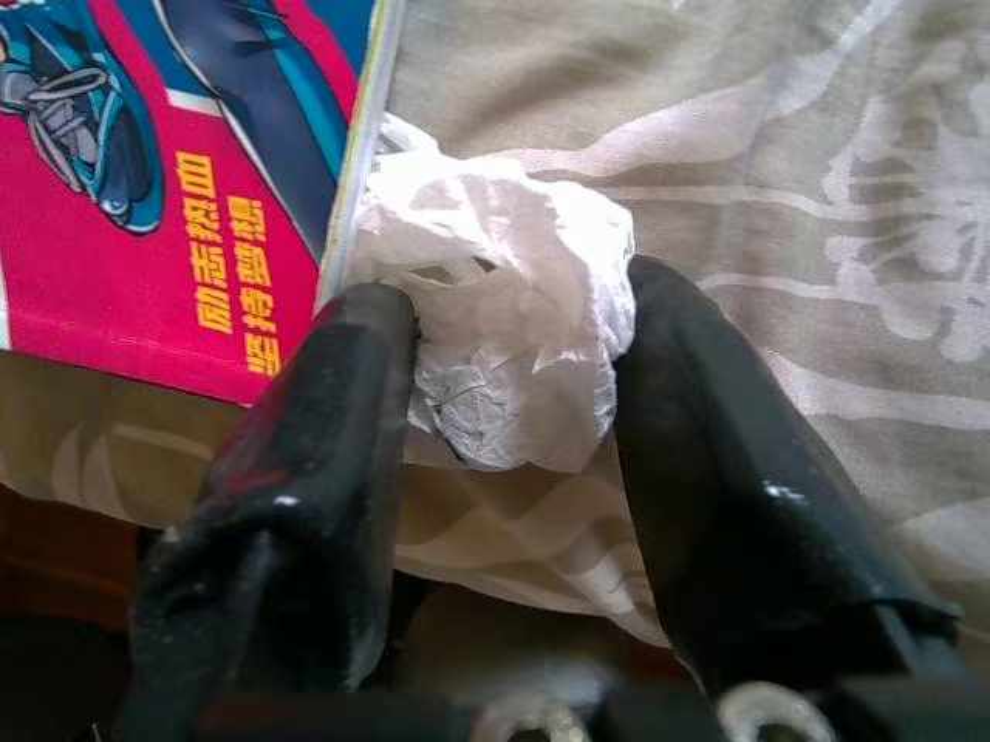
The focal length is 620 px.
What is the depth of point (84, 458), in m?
0.151
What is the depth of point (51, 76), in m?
0.107
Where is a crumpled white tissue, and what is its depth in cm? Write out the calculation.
Position in the image: (505, 246)
Endpoints: (449, 463), (521, 166)
Size in the image = √((521 − 449)² + (463 − 166)²) = 306 px
Actual size ≈ 5.0 cm
Distance from the camera = focal length × actual size ÷ size in the image = 620 × 5.0 ÷ 306 = 10.1 cm
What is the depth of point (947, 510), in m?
0.104
